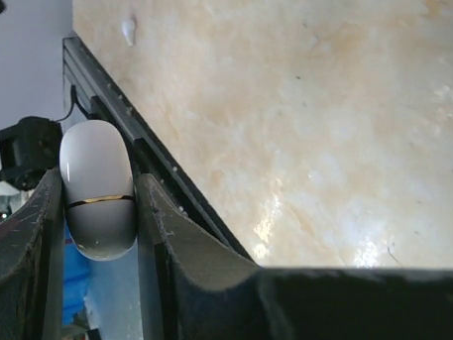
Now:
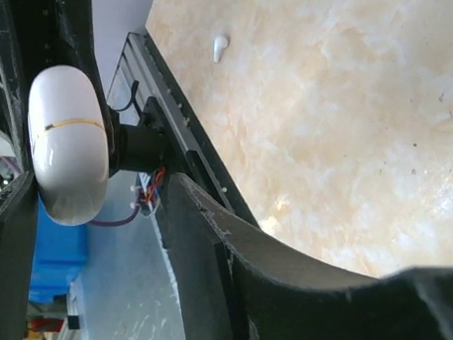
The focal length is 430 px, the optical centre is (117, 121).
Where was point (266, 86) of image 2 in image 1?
[174, 57]
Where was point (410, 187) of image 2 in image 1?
[306, 121]
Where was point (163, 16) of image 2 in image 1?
[83, 14]
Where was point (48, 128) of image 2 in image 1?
moved
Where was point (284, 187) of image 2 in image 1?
[213, 153]
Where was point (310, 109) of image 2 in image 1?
[212, 68]
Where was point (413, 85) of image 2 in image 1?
[282, 18]
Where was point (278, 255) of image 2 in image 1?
on the gripper
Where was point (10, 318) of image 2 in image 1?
on the gripper
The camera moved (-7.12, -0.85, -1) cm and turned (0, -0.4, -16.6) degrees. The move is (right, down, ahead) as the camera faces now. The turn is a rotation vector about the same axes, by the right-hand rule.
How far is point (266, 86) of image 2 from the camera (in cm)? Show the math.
In image 1: (174, 57)
Lens distortion: small
Without the rotation = (174, 57) rotated by (0, 0.4, 16.6) degrees = (193, 76)
Parallax in x = 193 - 266 = -73 px
Pixels from centre = 193 - 117 = 76 px
Depth = (focal length * move right - pixels from centre * move ahead) / parallax = (430 * (-7.12) - 76 * (-1)) / (-73) = (-3061.6 - (-76)) / (-73) = -2985.6 / (-73) = 40.9 cm
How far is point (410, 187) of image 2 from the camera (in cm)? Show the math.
In image 1: (306, 121)
Lens distortion: too large to triangulate
Estimated depth ≈ 25.8 cm
